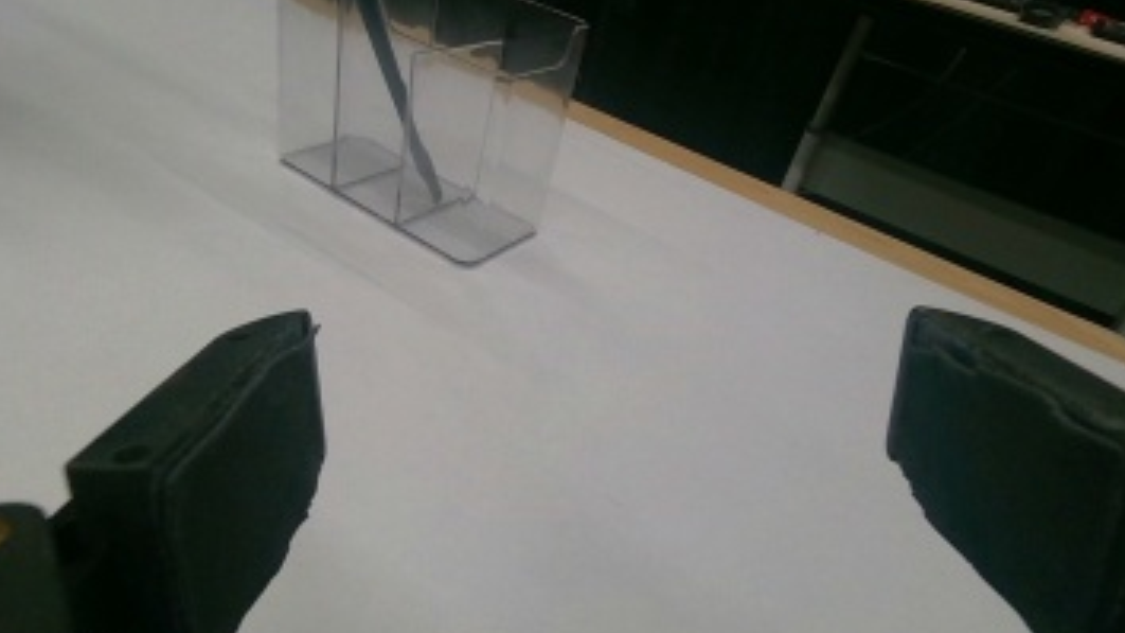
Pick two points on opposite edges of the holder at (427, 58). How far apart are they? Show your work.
True size ≈ 13.2 cm
Edges: (280, 57), (554, 149)
Apparent size = √((554 − 280)² + (149 − 57)²) = 289 px
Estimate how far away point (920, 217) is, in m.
1.636
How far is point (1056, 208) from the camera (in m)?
1.494
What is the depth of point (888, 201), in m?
1.649
